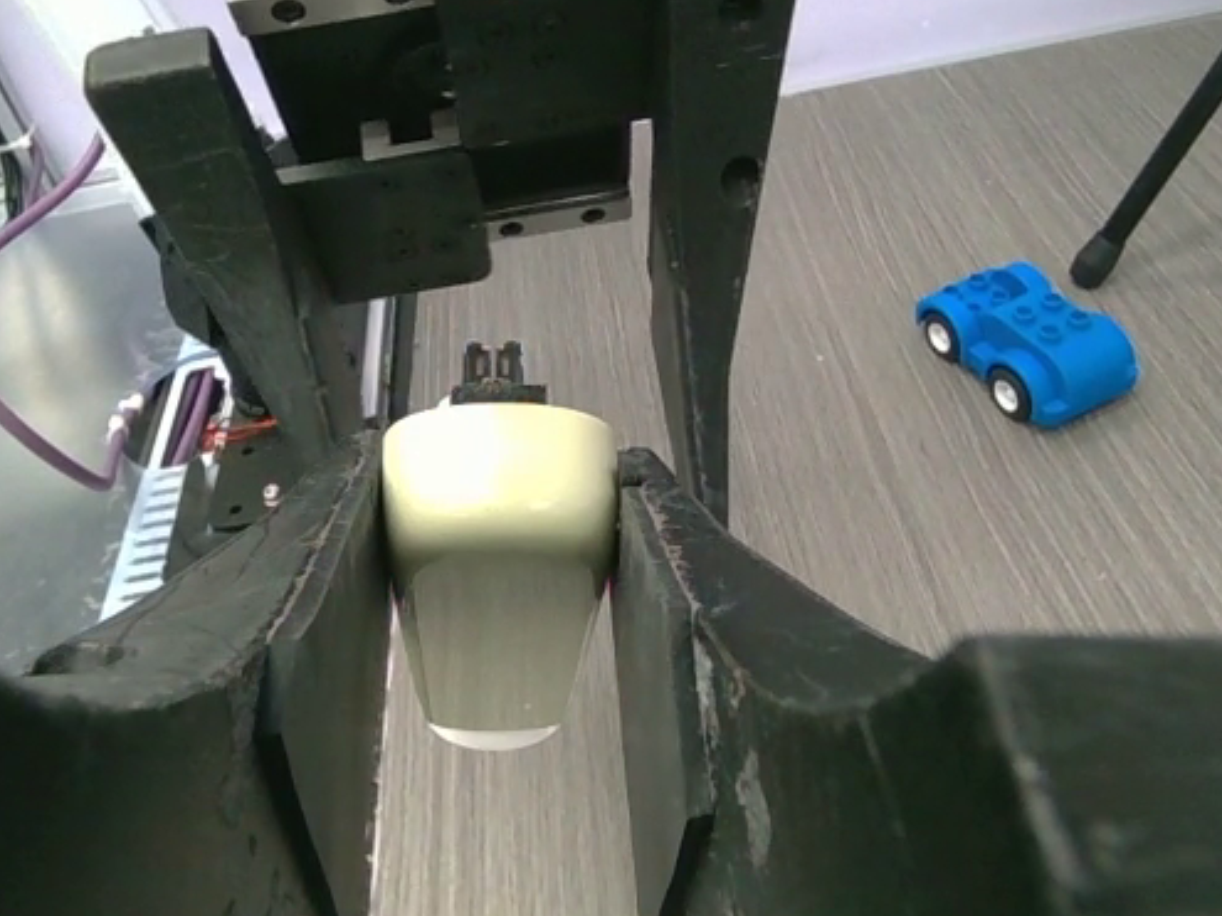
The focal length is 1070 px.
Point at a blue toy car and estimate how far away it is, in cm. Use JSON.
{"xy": [1045, 349], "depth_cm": 47.0}
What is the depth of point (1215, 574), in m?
0.414
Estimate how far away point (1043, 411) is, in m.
0.468
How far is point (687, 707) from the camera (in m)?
0.076
